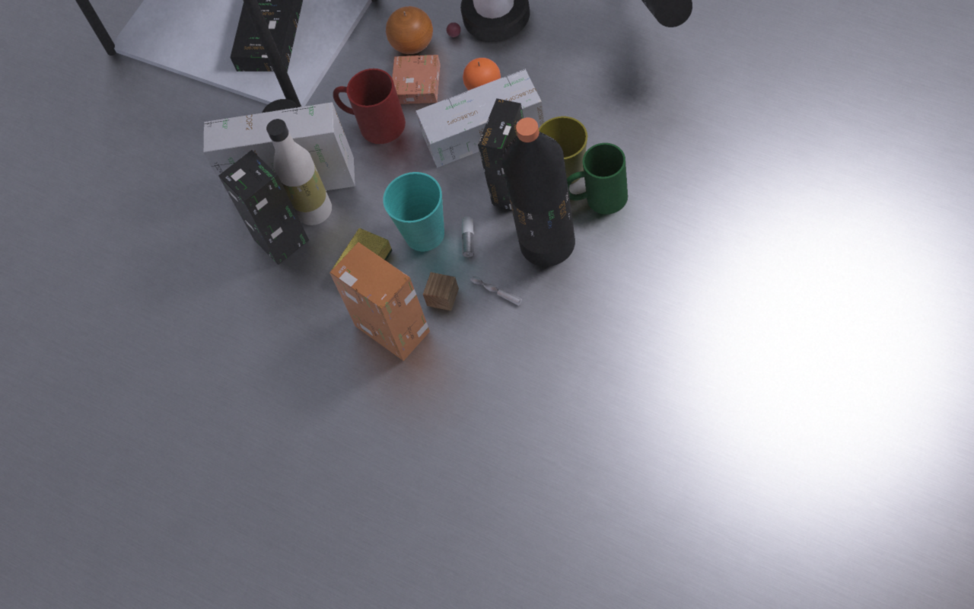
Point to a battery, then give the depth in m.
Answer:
(467, 237), 2.087 m

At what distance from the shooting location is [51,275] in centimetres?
217.9

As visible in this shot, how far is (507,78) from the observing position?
7.090 ft

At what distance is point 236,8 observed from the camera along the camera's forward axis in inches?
93.90

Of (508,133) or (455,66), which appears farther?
(455,66)

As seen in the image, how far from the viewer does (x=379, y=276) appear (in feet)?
6.214

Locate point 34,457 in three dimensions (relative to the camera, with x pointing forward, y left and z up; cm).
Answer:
(202.4, 69.1, -23.3)

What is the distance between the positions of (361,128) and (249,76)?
0.256 m

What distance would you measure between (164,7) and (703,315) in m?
1.148

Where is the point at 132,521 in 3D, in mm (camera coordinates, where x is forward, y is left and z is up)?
(1953, 522, -319)

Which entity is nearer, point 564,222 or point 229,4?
point 564,222

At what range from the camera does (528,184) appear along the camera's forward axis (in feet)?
6.108

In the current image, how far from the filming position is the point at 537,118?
216.4 cm

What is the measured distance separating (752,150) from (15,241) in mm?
1227

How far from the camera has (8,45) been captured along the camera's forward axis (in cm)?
243.2

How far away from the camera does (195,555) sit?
191.5cm

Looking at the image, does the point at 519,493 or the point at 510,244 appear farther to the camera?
the point at 510,244

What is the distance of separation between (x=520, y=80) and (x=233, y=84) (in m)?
0.517
